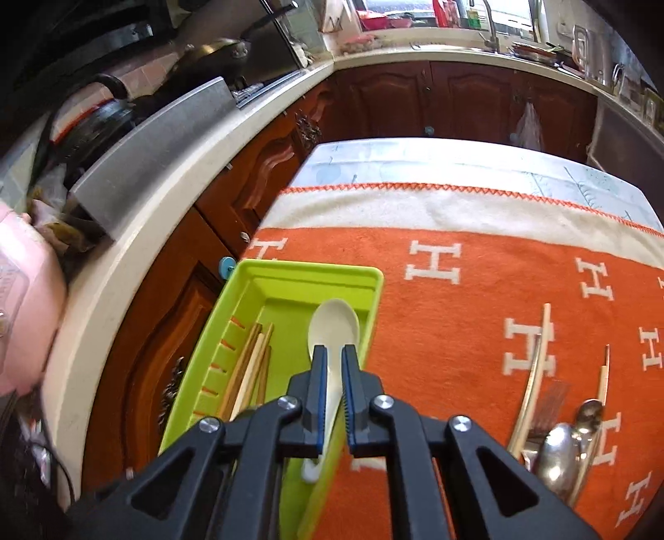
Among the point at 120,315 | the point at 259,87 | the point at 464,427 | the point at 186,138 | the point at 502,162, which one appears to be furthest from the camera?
the point at 259,87

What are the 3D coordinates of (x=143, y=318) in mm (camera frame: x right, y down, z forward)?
(-217, 37, 230)

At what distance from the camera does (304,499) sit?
4.88 inches

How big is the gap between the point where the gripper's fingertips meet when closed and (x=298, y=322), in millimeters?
79

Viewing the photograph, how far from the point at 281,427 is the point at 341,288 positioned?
118 millimetres

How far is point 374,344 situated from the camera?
0.178m

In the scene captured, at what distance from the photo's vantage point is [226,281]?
1.209 feet

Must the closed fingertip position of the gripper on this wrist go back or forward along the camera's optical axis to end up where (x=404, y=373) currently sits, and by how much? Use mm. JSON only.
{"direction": "forward", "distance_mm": 31}

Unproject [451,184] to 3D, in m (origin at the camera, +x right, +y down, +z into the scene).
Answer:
(0.135, -0.115, 0.249)

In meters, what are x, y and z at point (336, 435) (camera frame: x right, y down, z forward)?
(0.002, 0.075, 0.112)

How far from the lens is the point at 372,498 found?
0.384ft

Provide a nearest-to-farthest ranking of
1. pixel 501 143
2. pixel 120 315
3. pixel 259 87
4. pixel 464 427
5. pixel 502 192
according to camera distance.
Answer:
1. pixel 464 427
2. pixel 120 315
3. pixel 502 192
4. pixel 259 87
5. pixel 501 143

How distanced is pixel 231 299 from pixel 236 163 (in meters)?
0.276

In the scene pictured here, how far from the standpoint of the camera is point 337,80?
0.712m

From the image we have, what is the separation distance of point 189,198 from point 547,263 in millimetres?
391

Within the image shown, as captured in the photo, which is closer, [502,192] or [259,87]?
[502,192]

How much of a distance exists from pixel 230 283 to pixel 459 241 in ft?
0.647

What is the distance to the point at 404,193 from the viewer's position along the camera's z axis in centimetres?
26.0

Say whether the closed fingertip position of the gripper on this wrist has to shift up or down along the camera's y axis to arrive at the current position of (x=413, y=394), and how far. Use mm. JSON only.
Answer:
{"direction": "down", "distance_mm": 34}

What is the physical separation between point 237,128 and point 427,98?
29.75 inches

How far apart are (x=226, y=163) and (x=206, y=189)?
0.184ft

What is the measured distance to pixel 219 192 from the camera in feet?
1.091

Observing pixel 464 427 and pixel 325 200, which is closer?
pixel 464 427

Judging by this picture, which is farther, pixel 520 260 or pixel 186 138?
pixel 186 138

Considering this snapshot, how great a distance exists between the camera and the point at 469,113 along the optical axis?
68.0 cm

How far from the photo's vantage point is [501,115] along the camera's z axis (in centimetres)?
62.9

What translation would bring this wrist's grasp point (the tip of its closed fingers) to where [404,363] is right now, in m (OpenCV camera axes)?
(0.048, 0.016, 0.035)
